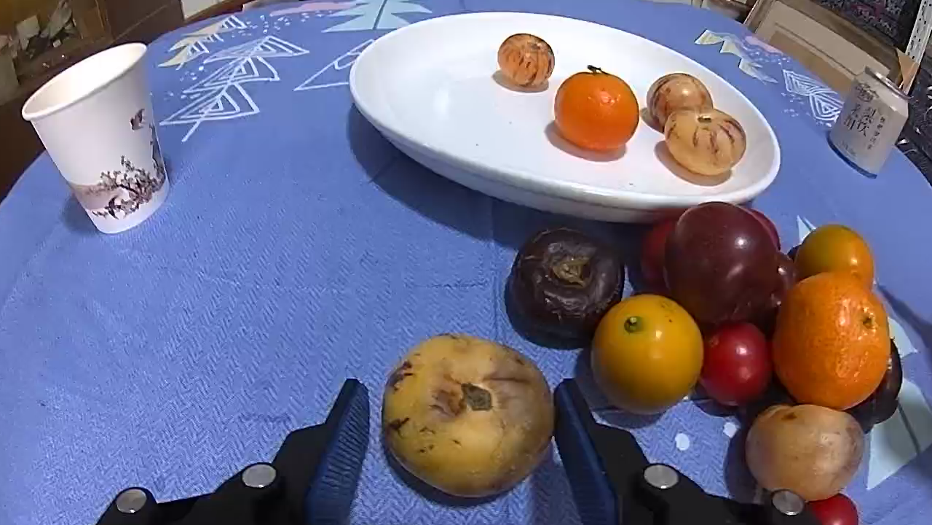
The yellow spotted fruit — how wide is it in reality? Give it in centimeters.
Answer: 4.4 centimetres
Can you tell me whether the paper cup or the yellow spotted fruit is closer to the camera?
Answer: the yellow spotted fruit
Please give distance of the paper cup near (100,139) from the white oval plate near (438,106). Give it in centimeters.
Answer: 18.8 centimetres
Quick one: depth of the white oval plate? Give it in centimeters.
Answer: 25.1 centimetres
